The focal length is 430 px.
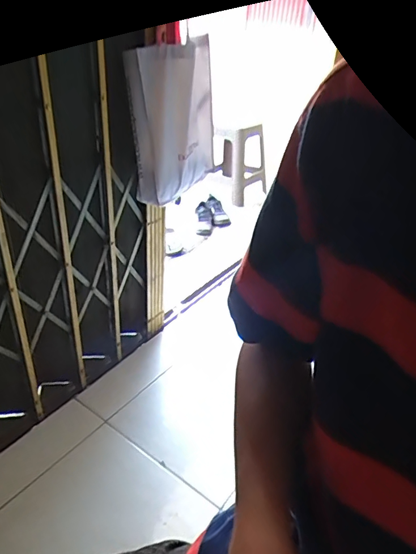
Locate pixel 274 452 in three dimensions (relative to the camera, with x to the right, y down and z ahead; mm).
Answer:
(49, 128, 317)

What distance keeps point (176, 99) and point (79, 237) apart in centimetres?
42.7

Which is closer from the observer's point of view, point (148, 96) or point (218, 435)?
point (148, 96)

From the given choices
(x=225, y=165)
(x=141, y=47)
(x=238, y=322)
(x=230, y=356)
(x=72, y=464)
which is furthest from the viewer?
(x=225, y=165)

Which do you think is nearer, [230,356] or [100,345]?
[100,345]

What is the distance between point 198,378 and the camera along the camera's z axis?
59.58 inches

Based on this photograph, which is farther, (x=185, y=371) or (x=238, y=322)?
(x=185, y=371)

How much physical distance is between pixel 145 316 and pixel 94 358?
21.8cm

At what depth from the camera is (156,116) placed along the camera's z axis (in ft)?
3.422

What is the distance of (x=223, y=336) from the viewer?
171.9cm

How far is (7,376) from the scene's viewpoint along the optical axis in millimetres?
1085

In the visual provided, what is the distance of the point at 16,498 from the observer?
3.393ft

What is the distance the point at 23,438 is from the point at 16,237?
56.0cm

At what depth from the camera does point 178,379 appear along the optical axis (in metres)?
1.463

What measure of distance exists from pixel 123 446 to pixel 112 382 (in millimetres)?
212

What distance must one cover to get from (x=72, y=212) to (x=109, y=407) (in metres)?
0.566

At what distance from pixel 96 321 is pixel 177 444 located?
0.439m

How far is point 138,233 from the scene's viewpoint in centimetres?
130.7

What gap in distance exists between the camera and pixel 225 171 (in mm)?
2722

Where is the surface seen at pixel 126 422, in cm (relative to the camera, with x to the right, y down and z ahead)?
(-23.5, 42.0, 125.6)

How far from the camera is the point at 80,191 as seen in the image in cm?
114.0

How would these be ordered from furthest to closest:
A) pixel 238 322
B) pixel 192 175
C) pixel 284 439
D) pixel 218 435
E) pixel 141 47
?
pixel 218 435, pixel 192 175, pixel 141 47, pixel 238 322, pixel 284 439

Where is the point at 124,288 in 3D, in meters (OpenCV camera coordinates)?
(-0.260, 0.034, 1.352)
